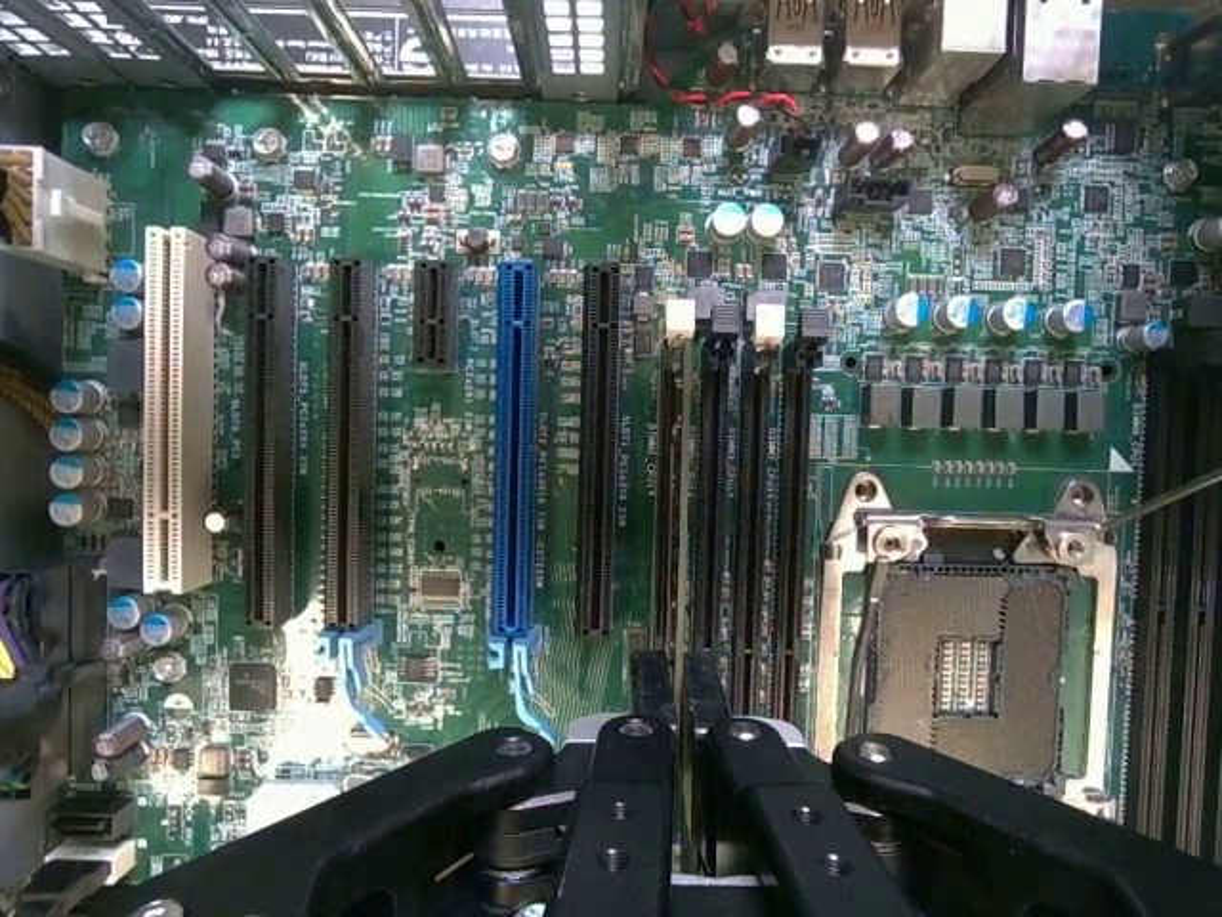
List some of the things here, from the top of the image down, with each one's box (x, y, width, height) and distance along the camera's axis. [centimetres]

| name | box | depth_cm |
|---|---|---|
| green computer motherboard | [65, 94, 1126, 781] | 18.8 |
| white power connector | [0, 145, 111, 134] | 16.3 |

